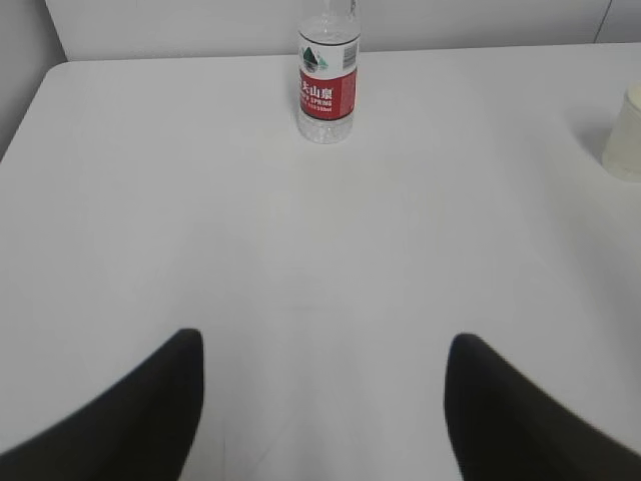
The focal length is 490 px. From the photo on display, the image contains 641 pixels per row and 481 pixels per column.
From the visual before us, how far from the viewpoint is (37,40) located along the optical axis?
0.66 metres

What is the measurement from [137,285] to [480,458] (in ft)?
1.22

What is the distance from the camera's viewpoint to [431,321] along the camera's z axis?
0.40 metres

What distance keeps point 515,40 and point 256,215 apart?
0.54 m

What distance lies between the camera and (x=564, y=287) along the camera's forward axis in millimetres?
424

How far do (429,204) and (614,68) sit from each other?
400 millimetres

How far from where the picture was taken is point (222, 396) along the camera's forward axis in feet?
1.16

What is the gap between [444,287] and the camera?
0.42 meters

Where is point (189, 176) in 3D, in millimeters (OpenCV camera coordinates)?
(-138, -49, 519)

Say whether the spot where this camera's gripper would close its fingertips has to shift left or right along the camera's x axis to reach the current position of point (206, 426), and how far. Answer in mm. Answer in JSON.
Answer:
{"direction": "left", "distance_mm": 80}

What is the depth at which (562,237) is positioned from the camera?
46.4 centimetres

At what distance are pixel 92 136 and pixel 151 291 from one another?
9.64 inches

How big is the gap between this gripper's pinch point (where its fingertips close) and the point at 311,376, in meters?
0.26

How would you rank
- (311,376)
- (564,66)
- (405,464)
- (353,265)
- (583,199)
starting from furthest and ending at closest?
(564,66), (583,199), (353,265), (311,376), (405,464)

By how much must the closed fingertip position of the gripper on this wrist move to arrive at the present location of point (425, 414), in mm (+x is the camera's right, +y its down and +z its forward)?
(71, 102, 226)

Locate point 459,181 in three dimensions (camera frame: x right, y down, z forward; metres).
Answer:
(0.145, -0.044, 0.518)

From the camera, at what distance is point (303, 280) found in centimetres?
42.7

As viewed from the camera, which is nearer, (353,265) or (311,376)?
(311,376)

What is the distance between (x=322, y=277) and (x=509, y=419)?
34.4 cm

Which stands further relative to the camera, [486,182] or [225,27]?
[225,27]

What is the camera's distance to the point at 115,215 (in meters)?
0.48

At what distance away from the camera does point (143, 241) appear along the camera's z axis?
0.46 m

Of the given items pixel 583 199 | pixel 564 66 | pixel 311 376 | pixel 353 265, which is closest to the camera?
pixel 311 376

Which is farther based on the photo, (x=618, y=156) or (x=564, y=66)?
(x=564, y=66)

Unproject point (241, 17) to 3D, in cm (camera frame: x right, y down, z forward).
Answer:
(-10.9, -28.6, 68.8)

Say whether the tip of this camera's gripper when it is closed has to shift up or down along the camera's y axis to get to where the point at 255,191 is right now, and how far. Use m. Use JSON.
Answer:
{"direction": "up", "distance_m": 0.064}

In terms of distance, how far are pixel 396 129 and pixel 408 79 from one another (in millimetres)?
115
